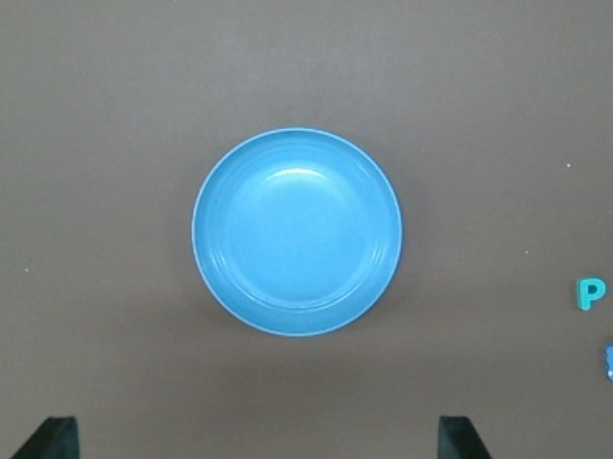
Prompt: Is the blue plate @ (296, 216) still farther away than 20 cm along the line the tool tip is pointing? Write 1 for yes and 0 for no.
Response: 1

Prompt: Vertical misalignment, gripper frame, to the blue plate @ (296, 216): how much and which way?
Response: up: 1.0 cm

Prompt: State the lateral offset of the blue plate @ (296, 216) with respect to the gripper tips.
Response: right: 0.7 cm

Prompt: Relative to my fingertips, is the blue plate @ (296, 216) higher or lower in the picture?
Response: higher

